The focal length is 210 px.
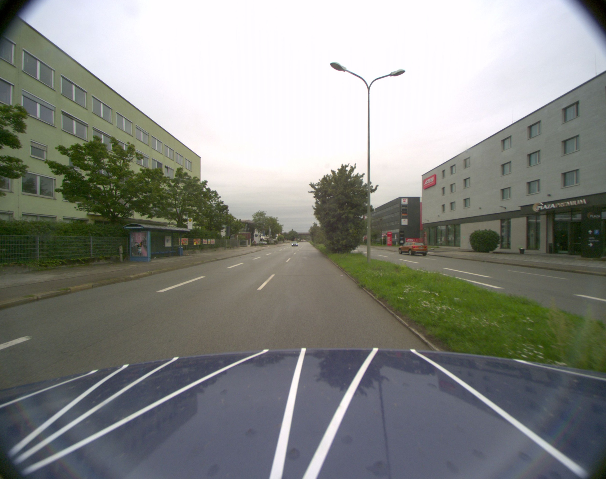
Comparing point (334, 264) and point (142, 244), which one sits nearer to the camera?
point (334, 264)

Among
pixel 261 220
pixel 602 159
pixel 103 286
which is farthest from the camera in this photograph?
pixel 261 220

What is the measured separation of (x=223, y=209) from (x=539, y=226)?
37965 millimetres

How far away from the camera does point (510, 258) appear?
18072mm

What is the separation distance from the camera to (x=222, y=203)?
32573 millimetres

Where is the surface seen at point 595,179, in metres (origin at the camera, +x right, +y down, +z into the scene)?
(24.94, -5.32, 18.25)

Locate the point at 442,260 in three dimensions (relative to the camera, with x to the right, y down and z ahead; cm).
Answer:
(1218, 162, 1870)

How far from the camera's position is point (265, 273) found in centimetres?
1117

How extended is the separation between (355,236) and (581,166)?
21.6m

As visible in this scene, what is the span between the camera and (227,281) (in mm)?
9132

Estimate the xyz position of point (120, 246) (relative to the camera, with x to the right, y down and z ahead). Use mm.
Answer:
(-12632, 349, 14675)

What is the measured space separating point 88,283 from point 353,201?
57.1ft

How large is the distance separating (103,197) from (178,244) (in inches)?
283

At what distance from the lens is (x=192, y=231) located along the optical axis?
973 inches

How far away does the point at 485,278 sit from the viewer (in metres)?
9.67

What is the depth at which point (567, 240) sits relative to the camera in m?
23.4

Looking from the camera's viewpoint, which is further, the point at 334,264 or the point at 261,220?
the point at 261,220

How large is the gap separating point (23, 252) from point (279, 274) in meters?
11.8

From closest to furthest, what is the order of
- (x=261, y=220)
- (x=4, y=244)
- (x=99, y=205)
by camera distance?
1. (x=4, y=244)
2. (x=99, y=205)
3. (x=261, y=220)

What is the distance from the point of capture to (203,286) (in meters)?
8.13

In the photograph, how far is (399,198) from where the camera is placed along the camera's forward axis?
53732mm

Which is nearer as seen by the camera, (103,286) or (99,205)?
(103,286)

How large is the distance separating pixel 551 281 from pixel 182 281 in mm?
15867
